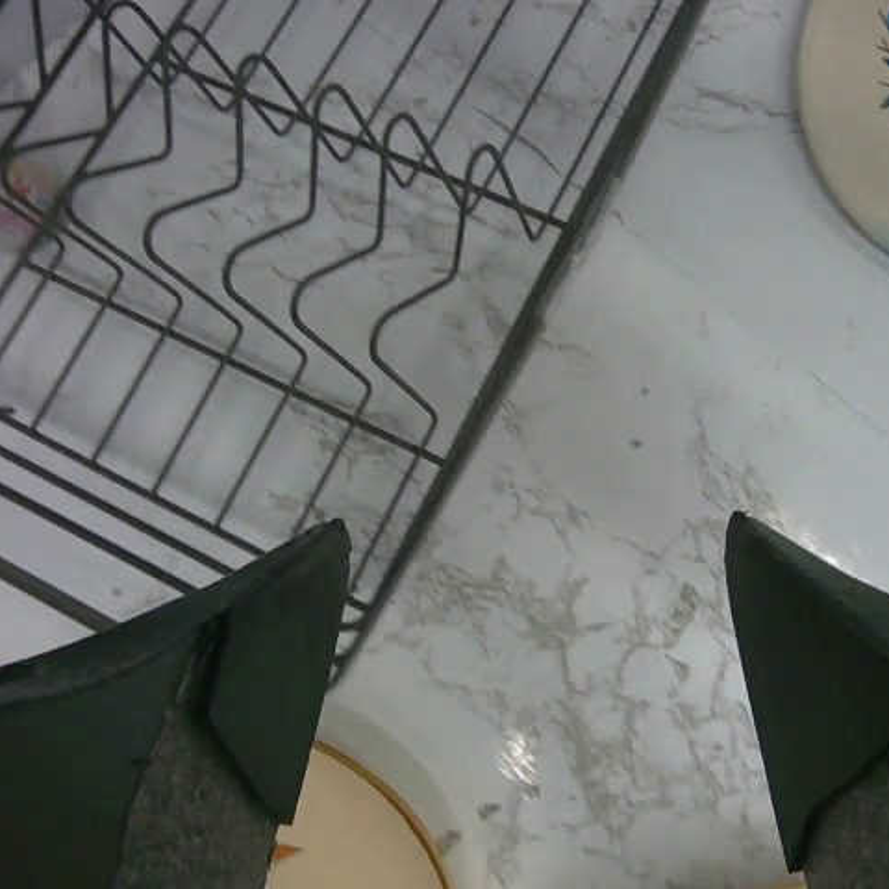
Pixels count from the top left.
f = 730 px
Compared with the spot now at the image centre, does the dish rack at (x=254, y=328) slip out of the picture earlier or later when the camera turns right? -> Earlier
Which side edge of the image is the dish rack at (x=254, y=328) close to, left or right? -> Left
